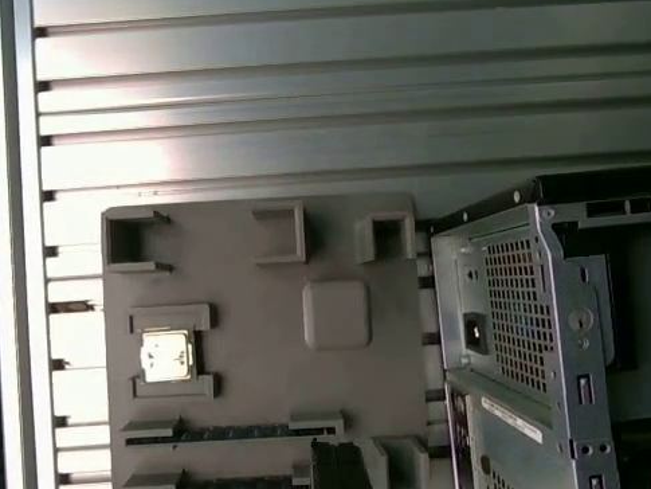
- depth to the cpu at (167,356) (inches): 13.6
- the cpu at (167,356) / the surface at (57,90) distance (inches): 8.2
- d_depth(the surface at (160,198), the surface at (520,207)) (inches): 5.7
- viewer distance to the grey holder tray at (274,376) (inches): 14.2
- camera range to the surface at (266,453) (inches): 14.1
